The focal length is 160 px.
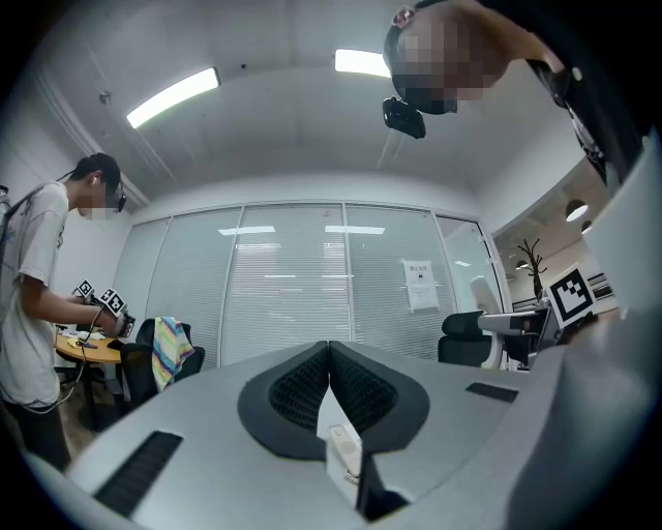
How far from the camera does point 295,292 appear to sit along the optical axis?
1247 mm

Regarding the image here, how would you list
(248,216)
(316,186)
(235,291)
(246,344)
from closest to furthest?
(246,344)
(235,291)
(248,216)
(316,186)

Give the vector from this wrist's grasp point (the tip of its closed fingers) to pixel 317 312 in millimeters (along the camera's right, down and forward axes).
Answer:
(-94, 308, 1091)

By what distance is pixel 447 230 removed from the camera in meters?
1.58

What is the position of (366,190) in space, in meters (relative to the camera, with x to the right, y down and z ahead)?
(0.445, -0.867, 1.664)

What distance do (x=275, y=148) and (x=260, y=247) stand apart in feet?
5.38

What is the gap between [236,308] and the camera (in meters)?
1.18

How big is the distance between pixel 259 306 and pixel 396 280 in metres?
1.20

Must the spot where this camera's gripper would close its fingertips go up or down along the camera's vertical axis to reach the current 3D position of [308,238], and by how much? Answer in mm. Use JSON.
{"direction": "up", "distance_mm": 311}

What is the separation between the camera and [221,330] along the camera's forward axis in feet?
3.62

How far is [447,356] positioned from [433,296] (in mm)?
567

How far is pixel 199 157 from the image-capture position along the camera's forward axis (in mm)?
1824

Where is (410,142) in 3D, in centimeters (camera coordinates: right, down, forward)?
(119.6, -180.8, 176.5)

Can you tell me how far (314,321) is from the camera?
3.856 feet

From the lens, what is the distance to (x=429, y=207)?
1.64 m

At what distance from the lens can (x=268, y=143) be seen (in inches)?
73.41

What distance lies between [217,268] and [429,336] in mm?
2009

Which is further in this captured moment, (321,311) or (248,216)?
(248,216)

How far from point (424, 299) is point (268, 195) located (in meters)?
1.91

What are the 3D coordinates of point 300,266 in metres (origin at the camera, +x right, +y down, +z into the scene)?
(-0.235, 0.002, 1.325)

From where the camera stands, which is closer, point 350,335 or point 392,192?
point 350,335

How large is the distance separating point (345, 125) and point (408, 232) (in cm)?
167.9

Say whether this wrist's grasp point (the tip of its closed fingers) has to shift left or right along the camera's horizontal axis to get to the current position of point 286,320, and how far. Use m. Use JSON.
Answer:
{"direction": "left", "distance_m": 0.336}

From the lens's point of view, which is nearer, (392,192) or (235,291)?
(235,291)

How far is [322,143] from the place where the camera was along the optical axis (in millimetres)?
1926

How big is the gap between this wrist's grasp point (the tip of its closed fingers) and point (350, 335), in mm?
1155

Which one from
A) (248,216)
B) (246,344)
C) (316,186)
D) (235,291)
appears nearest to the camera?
(246,344)
